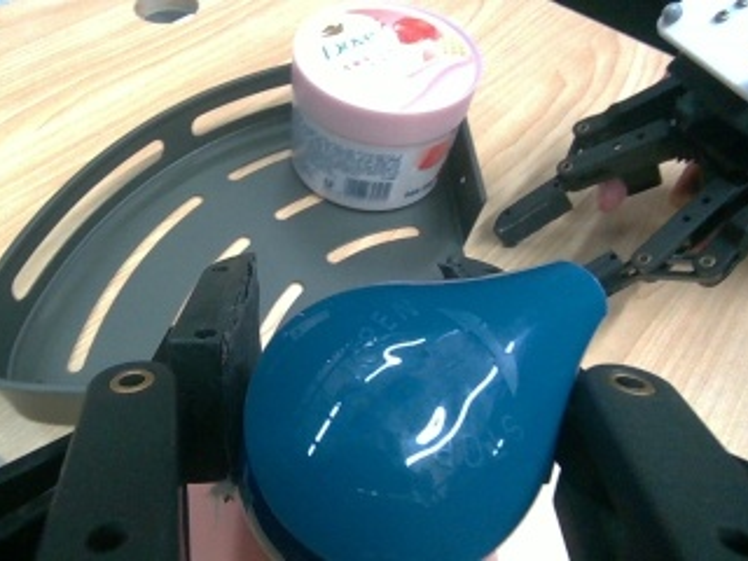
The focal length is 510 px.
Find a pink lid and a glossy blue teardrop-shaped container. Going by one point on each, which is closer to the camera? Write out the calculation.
Pink lid: at (384, 99), depth ≈ 23.6 cm
Glossy blue teardrop-shaped container: at (414, 396), depth ≈ 7.1 cm
Comparison: 7.1 < 23.6
Answer: glossy blue teardrop-shaped container
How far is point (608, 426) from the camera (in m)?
0.06
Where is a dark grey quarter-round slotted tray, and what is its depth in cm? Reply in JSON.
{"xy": [89, 291], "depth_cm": 25.4}
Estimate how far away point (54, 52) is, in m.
0.36
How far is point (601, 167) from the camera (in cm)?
25.0
